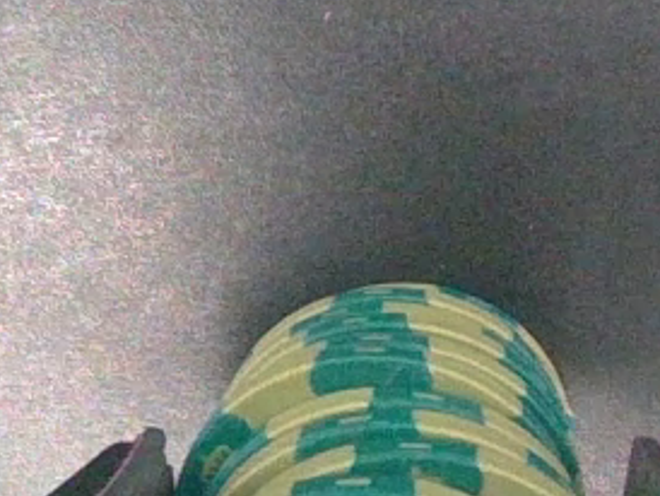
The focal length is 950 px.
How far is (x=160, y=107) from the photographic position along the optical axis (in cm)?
10.5

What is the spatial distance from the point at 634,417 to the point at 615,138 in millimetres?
34

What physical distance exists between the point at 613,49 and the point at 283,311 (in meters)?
0.048

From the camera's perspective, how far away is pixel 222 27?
102 mm

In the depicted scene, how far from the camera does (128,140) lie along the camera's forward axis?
10.7cm

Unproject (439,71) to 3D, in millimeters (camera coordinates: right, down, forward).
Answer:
(12, -19, 102)

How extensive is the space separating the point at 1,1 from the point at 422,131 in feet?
0.159

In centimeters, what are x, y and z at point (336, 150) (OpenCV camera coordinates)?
(0.1, -1.1, 10.5)

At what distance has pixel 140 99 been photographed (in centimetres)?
10.5

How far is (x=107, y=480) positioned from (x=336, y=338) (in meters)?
0.025

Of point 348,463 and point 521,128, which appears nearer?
point 348,463

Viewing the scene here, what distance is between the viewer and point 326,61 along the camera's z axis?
0.102 metres

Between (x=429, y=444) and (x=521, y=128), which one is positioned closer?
(x=429, y=444)

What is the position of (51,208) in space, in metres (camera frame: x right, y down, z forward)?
(-0.032, -0.005, 0.110)

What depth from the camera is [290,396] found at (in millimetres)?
91

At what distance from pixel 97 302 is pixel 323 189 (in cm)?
3.0

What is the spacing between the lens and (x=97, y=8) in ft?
0.335

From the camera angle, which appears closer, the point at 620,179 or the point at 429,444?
the point at 429,444

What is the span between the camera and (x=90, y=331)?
115 mm

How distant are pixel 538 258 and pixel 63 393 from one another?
0.059 meters

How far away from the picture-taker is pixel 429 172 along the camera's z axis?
0.345 feet
